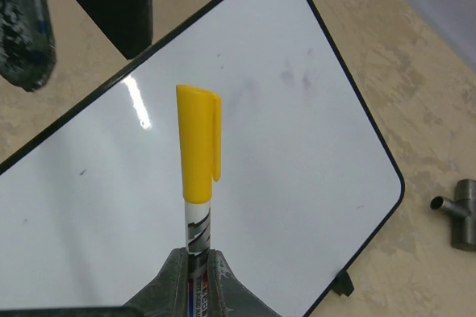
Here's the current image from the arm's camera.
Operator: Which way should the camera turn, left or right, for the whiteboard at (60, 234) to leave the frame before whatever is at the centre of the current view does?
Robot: Right
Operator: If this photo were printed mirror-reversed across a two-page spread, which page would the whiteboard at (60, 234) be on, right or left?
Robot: Right
